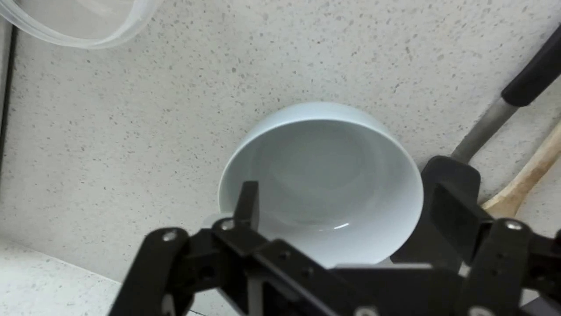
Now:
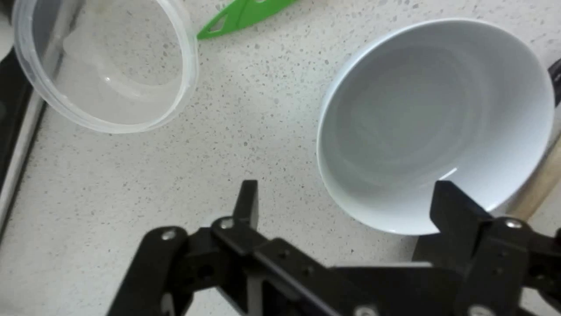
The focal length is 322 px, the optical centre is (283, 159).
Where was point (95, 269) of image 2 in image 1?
[94, 207]
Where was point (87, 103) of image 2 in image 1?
[59, 24]
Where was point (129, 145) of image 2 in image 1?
[109, 73]
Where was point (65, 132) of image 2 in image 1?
[41, 59]
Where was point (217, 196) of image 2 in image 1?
[208, 130]
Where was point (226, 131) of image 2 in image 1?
[212, 55]
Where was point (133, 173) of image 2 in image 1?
[118, 105]
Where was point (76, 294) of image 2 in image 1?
[79, 231]
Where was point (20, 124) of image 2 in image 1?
out of view
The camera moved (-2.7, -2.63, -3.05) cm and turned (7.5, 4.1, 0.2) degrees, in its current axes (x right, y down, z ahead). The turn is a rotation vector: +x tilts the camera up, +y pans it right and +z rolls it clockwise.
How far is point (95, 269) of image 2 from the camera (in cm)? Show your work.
Same point in image 1: (94, 207)
Lens distortion: small
With the camera's turn undone = (94, 207) rotated by (-7.5, -4.1, -0.2) degrees = (55, 255)
Disparity in x = 55 - 95 = -40 px
Pixels from centre = 55 - 283 = -228 px
Depth = (focal length × move right - pixels from centre × move ahead) / disparity = (322 × (-2.7) - (-228) × (-3.05)) / (-40) = (-869.4 - 695.4) / (-40) = -1564.8 / (-40) = 39.1 cm
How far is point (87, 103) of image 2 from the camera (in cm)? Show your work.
Same point in image 1: (59, 24)
Lens distortion: small
With the camera's turn undone = (59, 24) rotated by (-7.5, -4.1, -0.2) degrees = (34, 66)
Disparity in x = 34 - 87 = -53 px
Pixels from centre = 34 - 283 = -249 px
Depth = (focal length × move right - pixels from centre × move ahead) / disparity = (322 × (-2.7) - (-249) × (-3.05)) / (-53) = (-869.4 - 759.45) / (-53) = -1628.85 / (-53) = 30.7 cm
